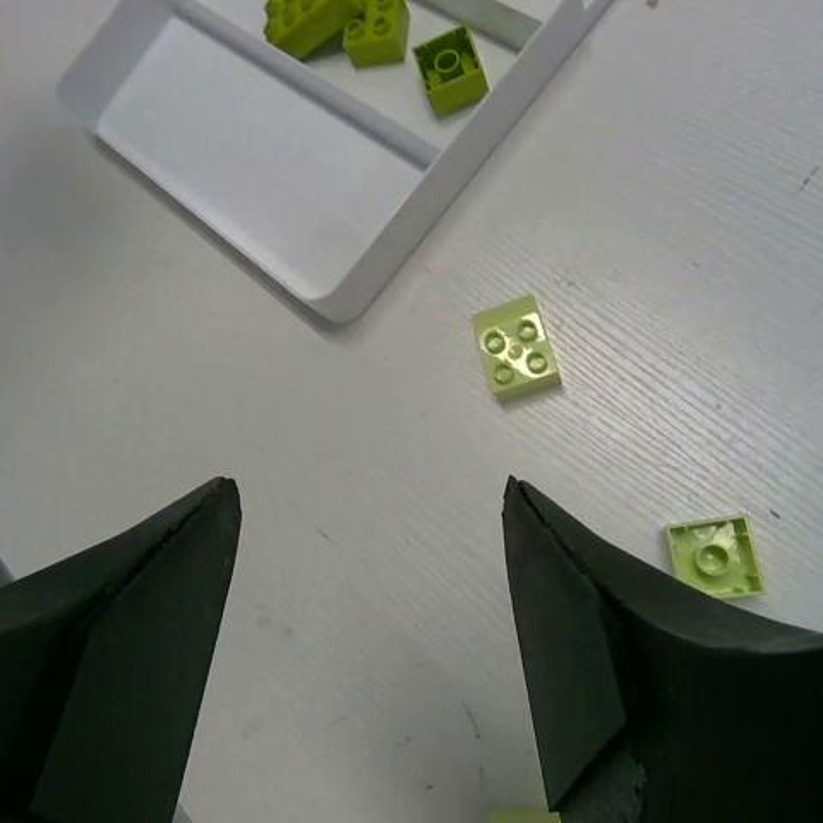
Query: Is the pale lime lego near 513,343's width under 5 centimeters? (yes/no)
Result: Yes
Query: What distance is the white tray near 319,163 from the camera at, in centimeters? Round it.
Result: That's 39 centimeters.
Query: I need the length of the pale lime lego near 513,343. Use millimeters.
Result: Looks like 46 millimeters.
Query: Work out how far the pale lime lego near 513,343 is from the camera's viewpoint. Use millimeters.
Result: Around 316 millimeters.
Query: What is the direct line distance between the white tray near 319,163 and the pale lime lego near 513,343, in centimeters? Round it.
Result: ~17 centimeters
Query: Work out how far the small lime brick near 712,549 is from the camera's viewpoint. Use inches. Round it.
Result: Somewhere near 11 inches.
